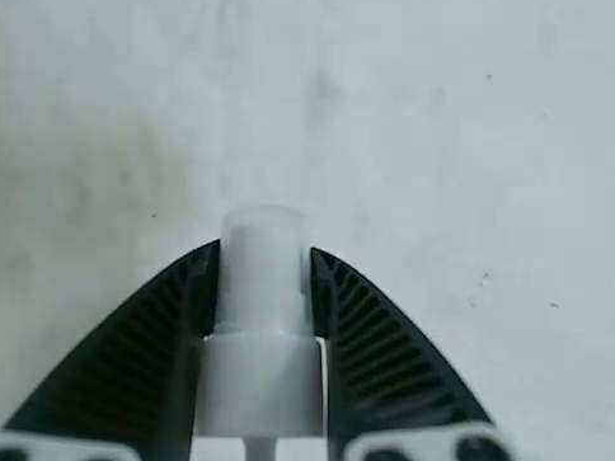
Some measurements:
Prompt: Tell me which of the point at (220, 245) and the point at (122, 240) is more distant from the lens. Use a full sentence.
Response: Of the pair the point at (220, 245) and the point at (122, 240), the one farther out is the point at (122, 240).

Prompt: Check whether the point at (153, 42) lies at a greater depth than the point at (216, 328). Return a boolean.
Response: true

Prompt: Let me know the depth of the point at (513, 226). Answer in centimetres. Use a full sentence.
Response: The point at (513, 226) lies at roughly 21.8 centimeters from the camera.

Prompt: How far is the point at (137, 243) from where the picture was taken in centimetres? Use a full sentence.
Response: The photo places the point at (137, 243) at a depth of 17.5 centimeters.

